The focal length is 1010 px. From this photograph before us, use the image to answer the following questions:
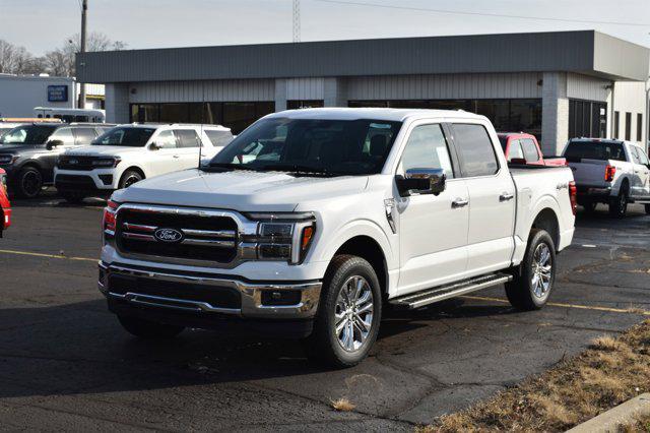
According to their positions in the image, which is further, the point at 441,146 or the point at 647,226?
the point at 647,226

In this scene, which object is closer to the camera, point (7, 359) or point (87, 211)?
point (7, 359)

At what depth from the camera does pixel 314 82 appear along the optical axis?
128 ft

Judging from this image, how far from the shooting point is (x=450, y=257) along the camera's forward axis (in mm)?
8664

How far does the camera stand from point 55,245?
14977 millimetres

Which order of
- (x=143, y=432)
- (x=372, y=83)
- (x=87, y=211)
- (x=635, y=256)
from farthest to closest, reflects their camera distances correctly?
(x=372, y=83) → (x=87, y=211) → (x=635, y=256) → (x=143, y=432)

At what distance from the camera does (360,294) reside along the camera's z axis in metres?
7.61

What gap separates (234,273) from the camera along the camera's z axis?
6.97 meters

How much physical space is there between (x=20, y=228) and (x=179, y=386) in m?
11.4

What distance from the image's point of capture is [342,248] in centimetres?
763

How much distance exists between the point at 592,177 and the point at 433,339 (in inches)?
602

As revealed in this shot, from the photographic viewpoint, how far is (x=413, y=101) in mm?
38312

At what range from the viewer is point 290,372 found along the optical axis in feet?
24.2

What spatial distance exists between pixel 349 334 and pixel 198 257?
128 cm

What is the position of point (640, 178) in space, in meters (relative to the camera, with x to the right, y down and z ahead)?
(7.53, -0.91, 24.03)

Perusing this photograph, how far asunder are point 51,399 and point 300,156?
3032mm

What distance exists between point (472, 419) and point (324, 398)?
104cm

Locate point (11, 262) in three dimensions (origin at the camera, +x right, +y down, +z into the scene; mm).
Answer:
(-4026, 594, 12938)

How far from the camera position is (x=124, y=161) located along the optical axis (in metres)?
22.1

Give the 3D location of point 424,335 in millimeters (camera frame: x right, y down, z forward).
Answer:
(869, 1047, 8836)

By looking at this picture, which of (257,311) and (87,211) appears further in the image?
(87,211)

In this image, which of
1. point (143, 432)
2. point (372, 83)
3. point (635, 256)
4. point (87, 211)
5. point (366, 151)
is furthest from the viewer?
point (372, 83)

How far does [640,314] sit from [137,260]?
17.2ft
